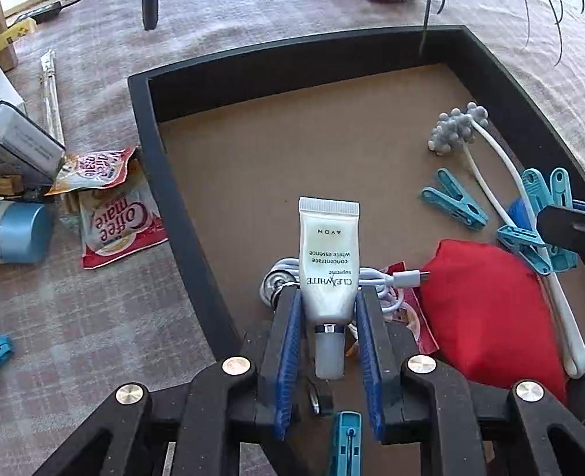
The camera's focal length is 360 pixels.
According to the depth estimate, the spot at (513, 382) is 5.9 inches from the camera.
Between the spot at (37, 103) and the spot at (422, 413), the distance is 13.3 inches.
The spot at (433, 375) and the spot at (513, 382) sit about 4.7 inches from each other.
